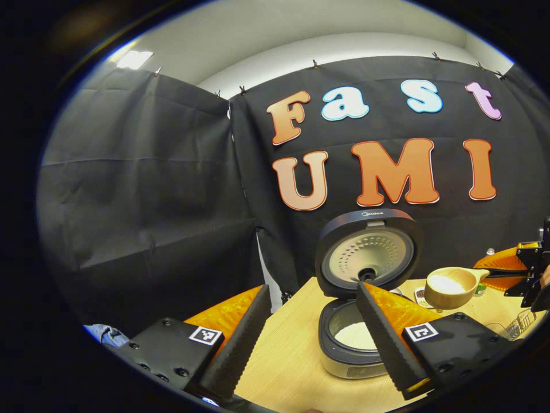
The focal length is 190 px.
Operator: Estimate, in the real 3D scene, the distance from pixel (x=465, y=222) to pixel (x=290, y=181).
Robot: About 34.6 in
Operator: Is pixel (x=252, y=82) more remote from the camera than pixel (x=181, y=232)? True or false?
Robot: True
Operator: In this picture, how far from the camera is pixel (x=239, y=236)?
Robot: About 40.9 in
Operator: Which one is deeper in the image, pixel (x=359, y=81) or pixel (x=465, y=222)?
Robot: Pixel (x=359, y=81)
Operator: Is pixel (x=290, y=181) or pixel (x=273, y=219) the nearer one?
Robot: Pixel (x=290, y=181)
